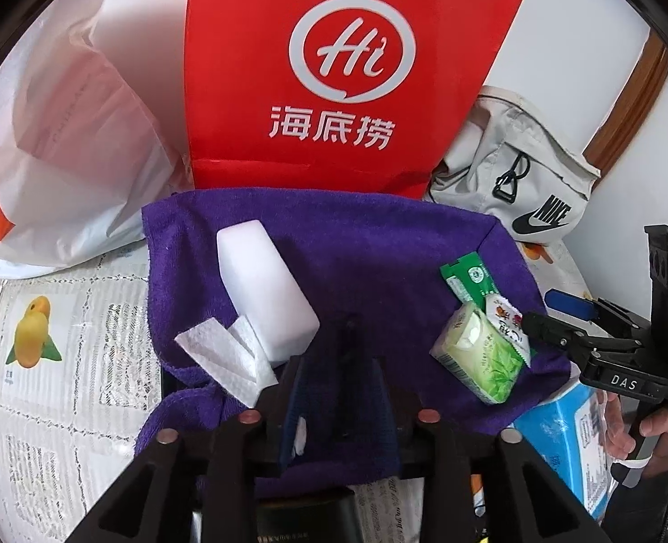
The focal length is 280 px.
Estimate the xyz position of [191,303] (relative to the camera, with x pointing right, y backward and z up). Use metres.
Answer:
(-0.091, -0.160, -0.019)

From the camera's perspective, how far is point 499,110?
213 millimetres

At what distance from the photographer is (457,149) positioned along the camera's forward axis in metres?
0.26

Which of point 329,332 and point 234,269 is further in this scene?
point 329,332

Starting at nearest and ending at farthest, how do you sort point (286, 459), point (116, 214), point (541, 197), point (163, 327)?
point (286, 459) → point (163, 327) → point (116, 214) → point (541, 197)

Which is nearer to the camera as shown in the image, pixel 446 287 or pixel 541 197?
pixel 446 287

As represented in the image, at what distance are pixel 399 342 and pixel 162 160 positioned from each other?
244 mm

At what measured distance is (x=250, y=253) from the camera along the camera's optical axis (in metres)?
0.15

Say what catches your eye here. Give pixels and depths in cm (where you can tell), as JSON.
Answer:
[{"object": "white plastic bag", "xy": [64, 130]}, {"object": "light green tissue pack", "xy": [482, 355], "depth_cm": 18.3}, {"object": "purple towel", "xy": [365, 251], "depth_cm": 24.3}, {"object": "white tissue pack", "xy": [266, 291], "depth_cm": 14.2}, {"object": "blue tissue pack", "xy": [563, 436]}, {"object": "red paper bag", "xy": [347, 85], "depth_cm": 16.3}]

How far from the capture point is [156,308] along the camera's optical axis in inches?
5.34

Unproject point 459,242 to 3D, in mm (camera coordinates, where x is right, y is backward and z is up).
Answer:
(137, -278, 33)

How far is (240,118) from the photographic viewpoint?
0.568 feet

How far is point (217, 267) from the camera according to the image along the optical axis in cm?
19.1

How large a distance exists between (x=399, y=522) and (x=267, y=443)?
0.477 ft

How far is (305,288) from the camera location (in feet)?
0.68

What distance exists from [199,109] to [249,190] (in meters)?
0.08

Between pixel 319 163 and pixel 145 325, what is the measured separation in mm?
184

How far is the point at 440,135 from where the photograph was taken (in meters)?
0.21
